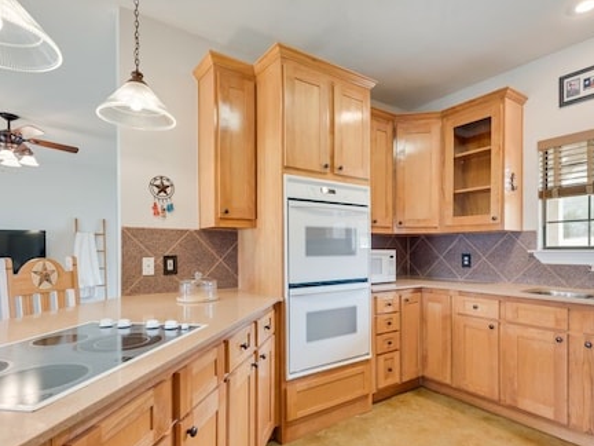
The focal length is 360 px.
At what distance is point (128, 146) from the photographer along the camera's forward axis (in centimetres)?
231

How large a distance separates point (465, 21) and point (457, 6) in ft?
0.62

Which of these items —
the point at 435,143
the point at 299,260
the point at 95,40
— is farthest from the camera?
the point at 435,143

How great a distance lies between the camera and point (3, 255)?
578 centimetres

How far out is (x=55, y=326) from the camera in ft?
4.48

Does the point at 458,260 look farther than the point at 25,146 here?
No

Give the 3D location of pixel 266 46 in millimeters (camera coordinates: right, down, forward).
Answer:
(-223, -1287, 2747)

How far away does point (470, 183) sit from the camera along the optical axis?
3.17 metres

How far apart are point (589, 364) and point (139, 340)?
241 cm

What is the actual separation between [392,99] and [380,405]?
9.45ft

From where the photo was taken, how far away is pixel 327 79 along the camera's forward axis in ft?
8.01

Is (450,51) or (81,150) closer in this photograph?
(450,51)

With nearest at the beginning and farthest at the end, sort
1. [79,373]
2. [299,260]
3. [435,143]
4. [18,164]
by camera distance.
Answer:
[79,373], [299,260], [435,143], [18,164]

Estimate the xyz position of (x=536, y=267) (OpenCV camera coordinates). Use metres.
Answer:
(1.90, 0.36, 2.74)

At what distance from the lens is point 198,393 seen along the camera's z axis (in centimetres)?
115

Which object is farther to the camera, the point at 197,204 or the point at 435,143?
the point at 435,143

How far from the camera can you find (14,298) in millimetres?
1733

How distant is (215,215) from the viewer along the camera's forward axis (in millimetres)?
2265

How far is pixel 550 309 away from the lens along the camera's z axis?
2162 millimetres

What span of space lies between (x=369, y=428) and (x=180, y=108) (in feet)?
8.18

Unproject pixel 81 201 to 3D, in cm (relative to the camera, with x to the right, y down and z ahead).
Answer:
(-373, -34, 638)

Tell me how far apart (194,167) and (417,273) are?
8.04ft

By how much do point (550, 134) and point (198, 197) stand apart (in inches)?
106
